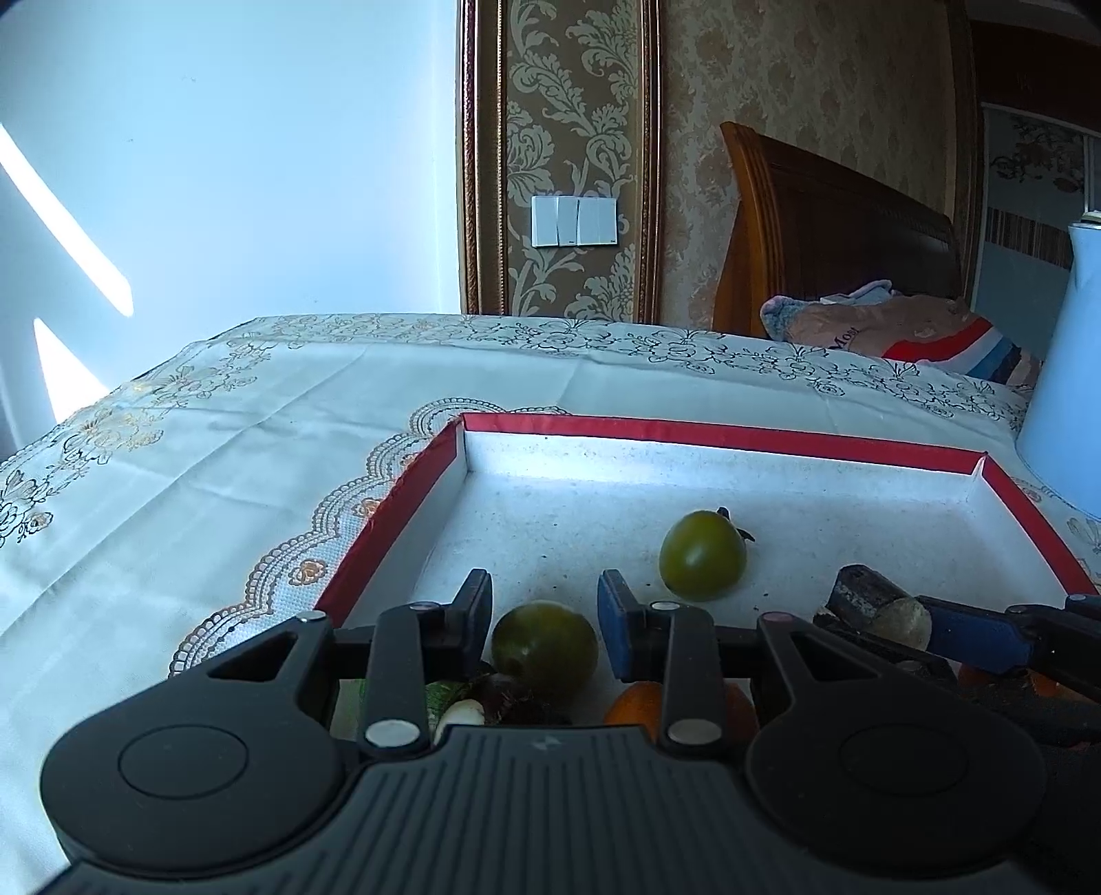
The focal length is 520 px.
Quick one: is the green tomato at pixel [705, 554] under 0.05 m wide? Answer in JSON.
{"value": true}
How far is the patterned white cloth at pixel [193, 508] to the green tomato at pixel [705, 554] in meters? Answer in JSON.
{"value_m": 0.267}
Identify whichever of the patterned white cloth and the green tomato at pixel [705, 554] lies farther from the camera. Answer in JSON.
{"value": "patterned white cloth"}
